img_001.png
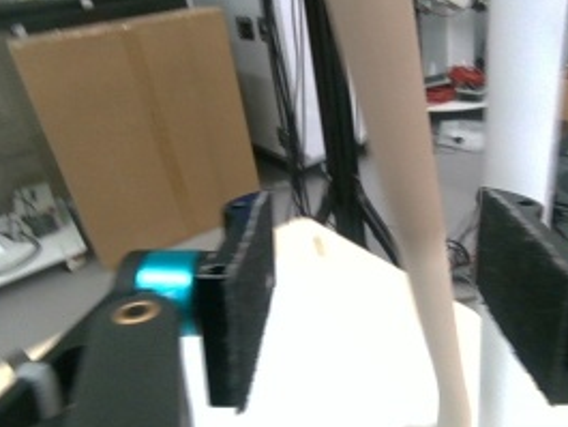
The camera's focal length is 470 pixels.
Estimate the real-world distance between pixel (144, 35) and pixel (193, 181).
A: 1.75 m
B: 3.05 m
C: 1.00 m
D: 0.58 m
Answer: D
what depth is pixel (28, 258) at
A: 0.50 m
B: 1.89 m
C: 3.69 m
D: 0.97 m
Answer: B
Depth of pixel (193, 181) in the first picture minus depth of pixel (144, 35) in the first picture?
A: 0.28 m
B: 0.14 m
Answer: A
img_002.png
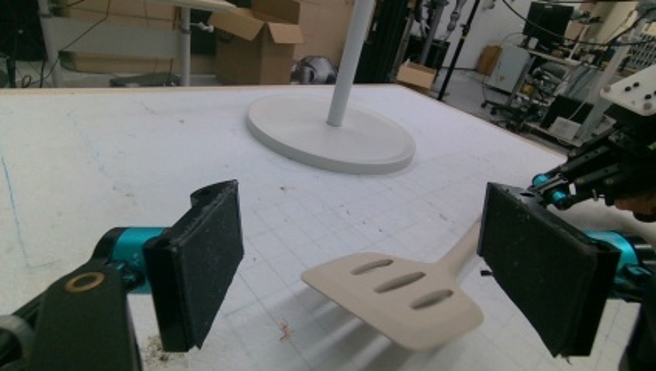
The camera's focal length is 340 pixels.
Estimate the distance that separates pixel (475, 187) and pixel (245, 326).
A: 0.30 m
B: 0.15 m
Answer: A
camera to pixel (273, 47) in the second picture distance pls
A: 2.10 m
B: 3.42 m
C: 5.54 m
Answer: A
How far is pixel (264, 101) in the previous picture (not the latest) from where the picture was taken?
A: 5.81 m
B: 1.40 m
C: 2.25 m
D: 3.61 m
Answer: C
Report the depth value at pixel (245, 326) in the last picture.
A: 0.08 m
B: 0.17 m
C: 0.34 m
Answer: B
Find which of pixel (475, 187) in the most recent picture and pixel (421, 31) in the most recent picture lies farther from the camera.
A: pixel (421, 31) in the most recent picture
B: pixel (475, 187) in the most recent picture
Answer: A
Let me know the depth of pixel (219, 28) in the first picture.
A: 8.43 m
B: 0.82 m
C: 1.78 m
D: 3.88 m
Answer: C
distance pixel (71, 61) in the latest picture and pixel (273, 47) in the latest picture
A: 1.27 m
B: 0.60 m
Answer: A
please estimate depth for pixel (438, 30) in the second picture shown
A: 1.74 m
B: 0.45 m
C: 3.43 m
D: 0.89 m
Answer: C
